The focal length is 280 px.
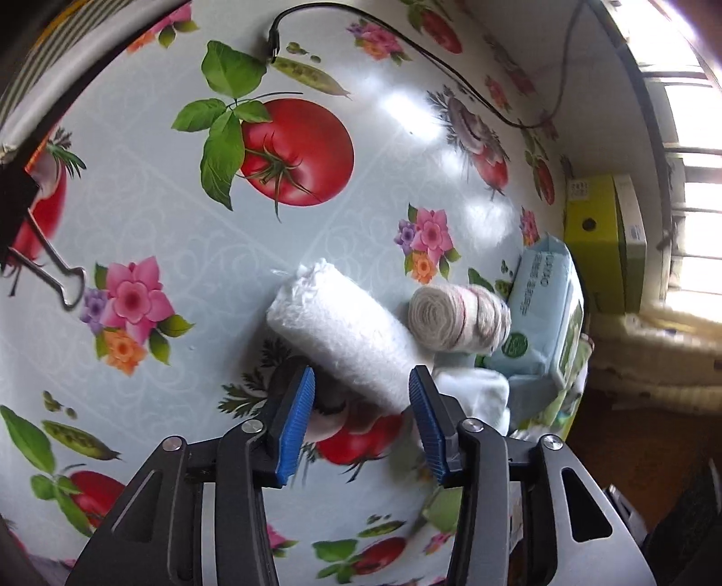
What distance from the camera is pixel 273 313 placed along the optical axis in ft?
0.378

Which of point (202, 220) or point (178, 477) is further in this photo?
point (202, 220)

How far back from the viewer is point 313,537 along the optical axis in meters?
0.155

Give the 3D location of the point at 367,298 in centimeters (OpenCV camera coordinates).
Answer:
(0.4, -0.2, 14.1)

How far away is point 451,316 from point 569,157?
0.483 m

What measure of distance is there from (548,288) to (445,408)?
194 mm

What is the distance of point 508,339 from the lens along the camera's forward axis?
21.3 cm

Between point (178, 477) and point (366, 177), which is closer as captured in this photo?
point (178, 477)

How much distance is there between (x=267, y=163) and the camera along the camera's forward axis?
12.4cm

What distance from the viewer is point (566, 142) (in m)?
0.328

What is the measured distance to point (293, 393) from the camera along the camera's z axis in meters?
0.091

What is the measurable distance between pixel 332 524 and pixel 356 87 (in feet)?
1.034

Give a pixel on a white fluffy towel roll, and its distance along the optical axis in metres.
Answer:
(342, 333), 0.124 metres

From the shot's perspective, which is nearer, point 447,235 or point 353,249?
point 353,249

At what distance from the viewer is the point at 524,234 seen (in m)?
0.259

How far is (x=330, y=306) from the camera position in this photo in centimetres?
12.0

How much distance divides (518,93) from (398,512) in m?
0.539

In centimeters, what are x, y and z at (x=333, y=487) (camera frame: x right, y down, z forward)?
(-1.8, 12.8, 16.1)
